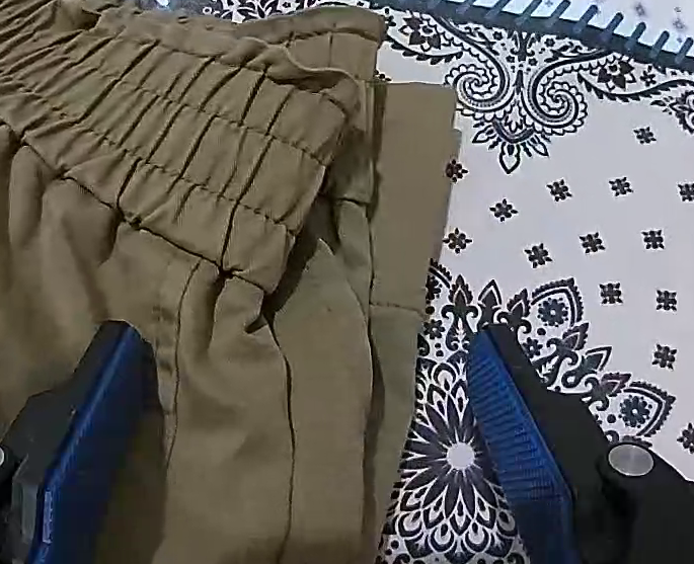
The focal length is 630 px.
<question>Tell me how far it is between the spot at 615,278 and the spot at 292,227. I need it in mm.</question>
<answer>92</answer>
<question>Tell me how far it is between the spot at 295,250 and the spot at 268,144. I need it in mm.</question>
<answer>26</answer>
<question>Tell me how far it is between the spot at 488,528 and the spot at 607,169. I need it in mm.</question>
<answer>110</answer>
